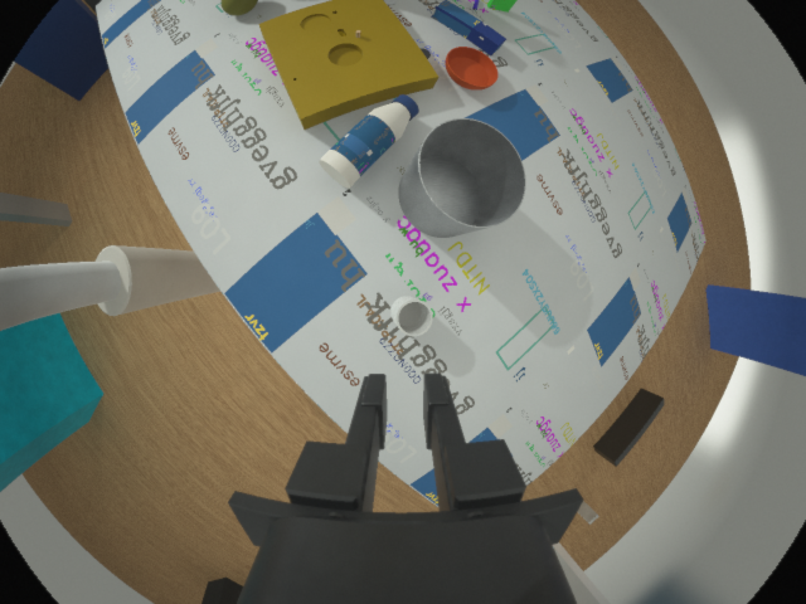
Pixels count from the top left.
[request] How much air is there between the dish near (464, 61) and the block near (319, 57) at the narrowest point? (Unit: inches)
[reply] 1 in
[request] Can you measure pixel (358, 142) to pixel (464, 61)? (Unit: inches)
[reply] 9 in
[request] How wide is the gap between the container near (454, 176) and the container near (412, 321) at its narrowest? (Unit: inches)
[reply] 3 in
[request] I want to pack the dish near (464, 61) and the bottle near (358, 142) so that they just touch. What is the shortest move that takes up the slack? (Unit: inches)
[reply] 3 in
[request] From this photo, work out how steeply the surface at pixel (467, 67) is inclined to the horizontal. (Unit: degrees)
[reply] 0 degrees
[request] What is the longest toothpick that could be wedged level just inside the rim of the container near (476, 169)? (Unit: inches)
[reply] 4 in
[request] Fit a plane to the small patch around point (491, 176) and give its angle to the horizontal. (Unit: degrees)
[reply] 90 degrees
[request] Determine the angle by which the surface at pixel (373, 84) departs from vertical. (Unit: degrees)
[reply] 88 degrees
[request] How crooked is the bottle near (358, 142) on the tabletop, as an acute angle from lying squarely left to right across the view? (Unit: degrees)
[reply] 50 degrees
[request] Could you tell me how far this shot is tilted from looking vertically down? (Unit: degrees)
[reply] 13 degrees
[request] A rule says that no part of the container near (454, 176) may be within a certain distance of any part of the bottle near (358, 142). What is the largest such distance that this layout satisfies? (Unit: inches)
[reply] 1 in
